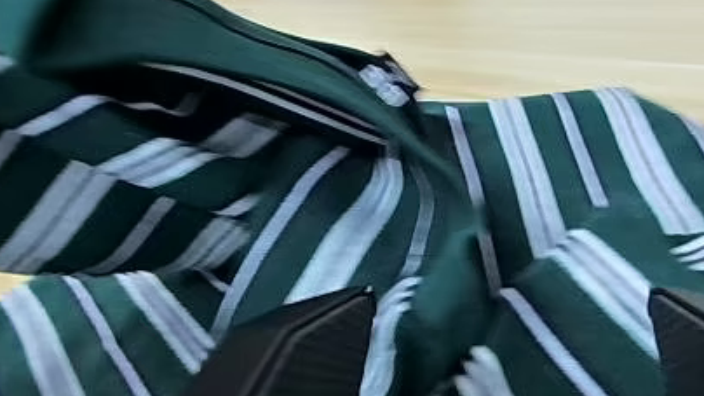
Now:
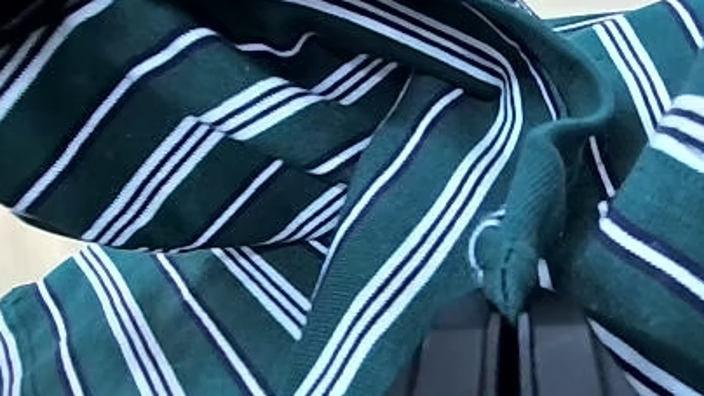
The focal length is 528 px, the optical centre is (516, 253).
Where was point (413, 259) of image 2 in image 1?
hidden
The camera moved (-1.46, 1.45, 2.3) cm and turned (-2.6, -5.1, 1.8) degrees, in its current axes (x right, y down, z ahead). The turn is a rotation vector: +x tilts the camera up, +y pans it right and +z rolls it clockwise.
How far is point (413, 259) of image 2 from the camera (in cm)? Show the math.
In image 1: hidden, so can't triangulate
Depth ~ 12.3 cm
